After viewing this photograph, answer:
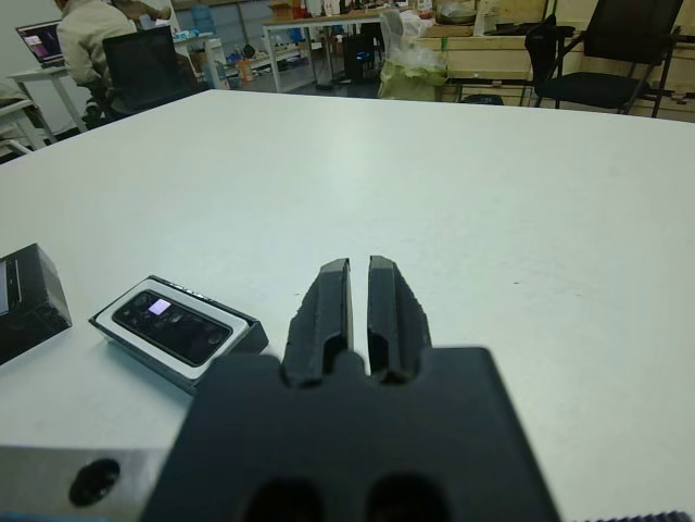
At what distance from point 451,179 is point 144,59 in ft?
6.689

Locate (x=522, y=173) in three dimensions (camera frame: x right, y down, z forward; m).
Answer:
(0.177, -0.114, 0.349)

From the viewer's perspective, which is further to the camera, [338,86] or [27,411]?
[338,86]

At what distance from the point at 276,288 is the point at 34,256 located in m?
0.196

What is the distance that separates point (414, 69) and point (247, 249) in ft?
7.190

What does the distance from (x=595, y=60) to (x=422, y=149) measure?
79.92 inches

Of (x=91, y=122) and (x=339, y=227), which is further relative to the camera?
(x=91, y=122)

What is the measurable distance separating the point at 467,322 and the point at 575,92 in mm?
1877

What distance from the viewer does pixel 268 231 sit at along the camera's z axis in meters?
0.301

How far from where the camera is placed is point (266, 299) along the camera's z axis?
233 millimetres

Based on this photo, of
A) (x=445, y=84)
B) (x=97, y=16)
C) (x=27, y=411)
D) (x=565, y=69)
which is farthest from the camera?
(x=445, y=84)

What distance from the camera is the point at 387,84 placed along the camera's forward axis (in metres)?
2.088

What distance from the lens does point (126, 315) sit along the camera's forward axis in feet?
0.665

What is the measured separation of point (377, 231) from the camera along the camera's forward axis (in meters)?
0.286

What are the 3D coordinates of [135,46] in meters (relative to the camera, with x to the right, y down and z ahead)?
(-1.113, -1.157, 1.567)

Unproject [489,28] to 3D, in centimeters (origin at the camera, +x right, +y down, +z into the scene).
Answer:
(84.4, -161.9, 206.5)

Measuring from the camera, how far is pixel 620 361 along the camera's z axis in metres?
0.173

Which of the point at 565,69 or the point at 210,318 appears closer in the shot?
the point at 210,318

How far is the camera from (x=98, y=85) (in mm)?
1601

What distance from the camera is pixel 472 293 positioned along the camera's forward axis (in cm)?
22.0

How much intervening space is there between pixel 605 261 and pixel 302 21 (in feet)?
11.508

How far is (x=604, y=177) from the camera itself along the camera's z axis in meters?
0.327

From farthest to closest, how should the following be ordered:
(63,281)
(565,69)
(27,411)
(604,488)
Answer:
(565,69) > (63,281) > (27,411) > (604,488)
